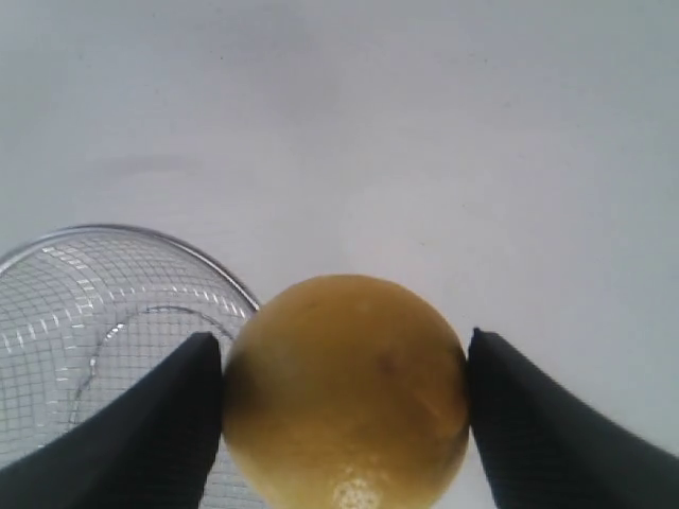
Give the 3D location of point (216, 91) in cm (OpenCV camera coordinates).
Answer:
(-6.7, -7.8, 29.3)

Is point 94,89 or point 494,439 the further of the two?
point 94,89

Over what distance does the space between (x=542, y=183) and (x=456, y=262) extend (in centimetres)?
5.7

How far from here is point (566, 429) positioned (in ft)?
0.26

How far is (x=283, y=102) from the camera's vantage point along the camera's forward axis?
28.6 cm

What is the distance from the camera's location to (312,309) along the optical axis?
0.376 ft

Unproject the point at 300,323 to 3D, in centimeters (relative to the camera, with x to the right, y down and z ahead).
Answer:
(-0.8, 2.0, 11.2)

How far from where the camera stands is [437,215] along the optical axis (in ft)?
0.89

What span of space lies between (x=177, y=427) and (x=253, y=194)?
20.9cm

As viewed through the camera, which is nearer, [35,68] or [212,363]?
[212,363]

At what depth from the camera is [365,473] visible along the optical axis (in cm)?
10.0

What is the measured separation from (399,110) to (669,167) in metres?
0.13

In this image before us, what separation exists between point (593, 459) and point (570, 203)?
209 mm

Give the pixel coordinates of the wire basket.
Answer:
(100, 306)

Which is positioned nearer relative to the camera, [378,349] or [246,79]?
[378,349]

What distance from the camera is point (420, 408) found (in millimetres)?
104

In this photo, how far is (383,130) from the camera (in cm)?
27.7

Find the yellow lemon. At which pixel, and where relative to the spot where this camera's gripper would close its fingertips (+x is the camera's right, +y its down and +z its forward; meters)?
(346, 409), offset (0.000, 0.003, -0.018)

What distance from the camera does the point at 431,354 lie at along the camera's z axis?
0.11 m
